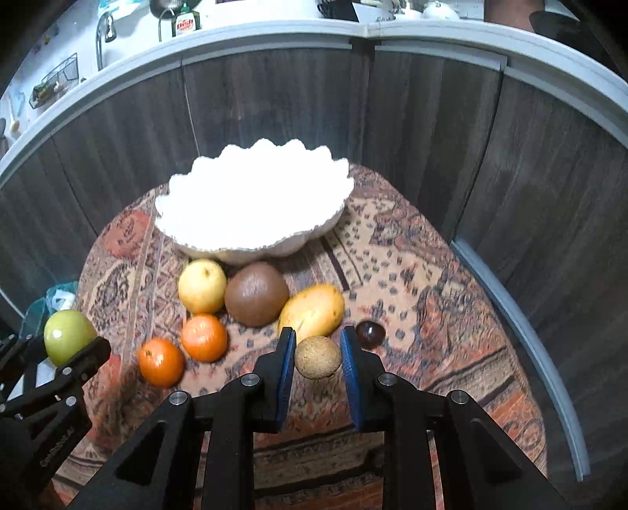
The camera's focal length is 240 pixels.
Along the viewing direction, how far away is the white scalloped bowl located at <251, 204>? In cm, please.
37.0 cm
Distance of the yellow mango located at <311, 311> relative to the small tan round fruit located at <317, 357>? In cm, please.
10.4 cm
Depth reading at the yellow mango located at <311, 311>? In cm, please.
21.1 cm
How far away from the viewer does the small tan round fruit located at <317, 357> sit? In cm, please.
10.7 cm
Depth-wise, which is further back, the yellow round fruit located at <202, 286> or point <163, 208>?
Point <163, 208>
